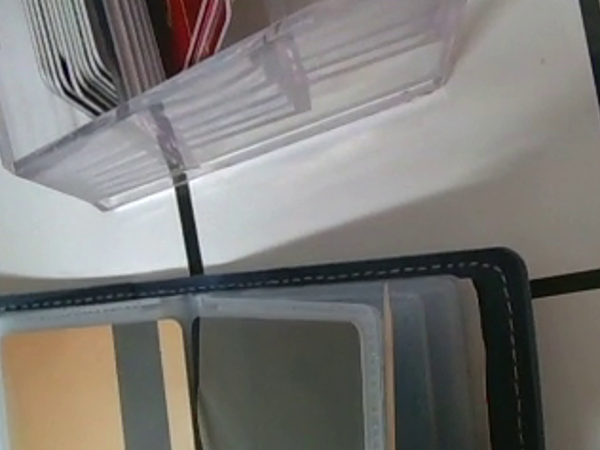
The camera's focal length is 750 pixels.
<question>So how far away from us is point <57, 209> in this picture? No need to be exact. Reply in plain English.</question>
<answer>Maybe 0.20 m.</answer>
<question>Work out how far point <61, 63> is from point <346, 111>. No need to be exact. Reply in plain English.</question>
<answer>roughly 0.06 m</answer>
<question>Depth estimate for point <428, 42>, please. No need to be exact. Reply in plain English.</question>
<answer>Roughly 0.13 m.</answer>
